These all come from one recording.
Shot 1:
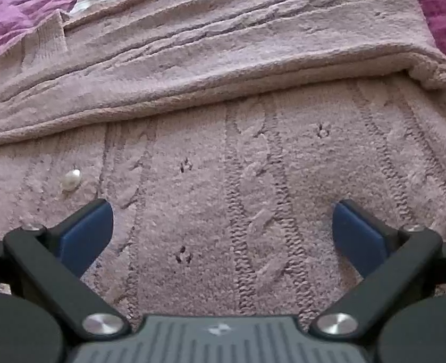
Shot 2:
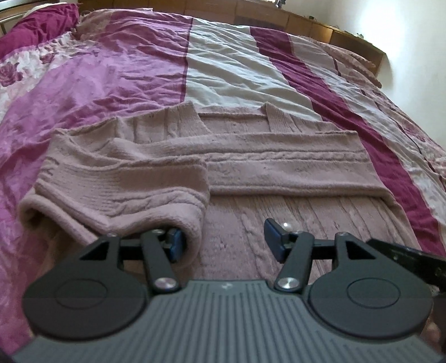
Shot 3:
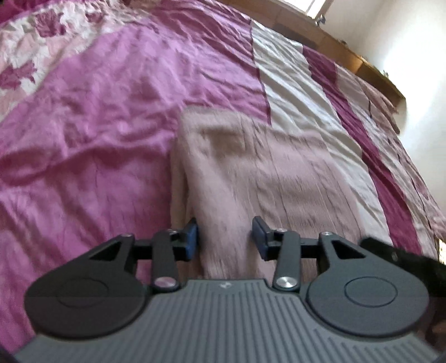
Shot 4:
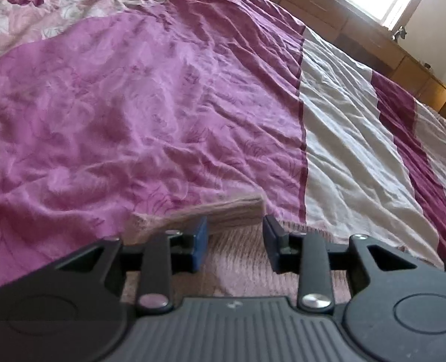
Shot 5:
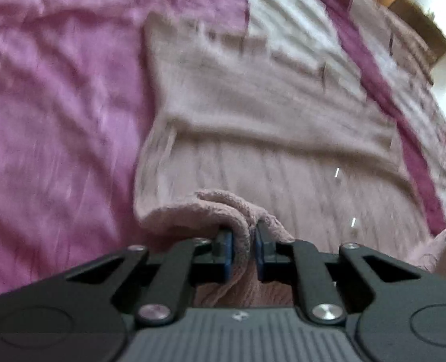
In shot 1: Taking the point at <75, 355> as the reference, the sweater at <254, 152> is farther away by 13.6 cm.
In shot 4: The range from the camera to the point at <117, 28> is 40.0 cm.
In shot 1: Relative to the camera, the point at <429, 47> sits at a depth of 17.5 cm.
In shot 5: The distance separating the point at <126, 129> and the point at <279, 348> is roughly 20.7 cm.
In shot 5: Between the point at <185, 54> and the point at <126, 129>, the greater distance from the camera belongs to the point at <185, 54>.
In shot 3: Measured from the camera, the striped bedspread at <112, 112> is 23.3 cm away.
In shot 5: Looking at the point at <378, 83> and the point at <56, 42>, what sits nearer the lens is the point at <56, 42>.
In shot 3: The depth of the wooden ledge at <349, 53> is 185.4 cm.
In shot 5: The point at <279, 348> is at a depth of 5.0 cm.
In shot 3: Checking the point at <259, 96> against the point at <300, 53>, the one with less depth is the point at <259, 96>.
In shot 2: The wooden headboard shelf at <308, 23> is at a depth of 173.8 cm.
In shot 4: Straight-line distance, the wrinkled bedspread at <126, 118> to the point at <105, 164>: 6.9 cm.
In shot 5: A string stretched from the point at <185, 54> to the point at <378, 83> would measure 57.1 cm.
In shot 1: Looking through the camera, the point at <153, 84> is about 24.3 cm away.
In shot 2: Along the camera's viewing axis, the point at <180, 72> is 43.3 cm out.
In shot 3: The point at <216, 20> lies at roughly 60.5 cm from the camera.
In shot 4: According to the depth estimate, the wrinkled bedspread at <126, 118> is 25.9 cm from the camera.
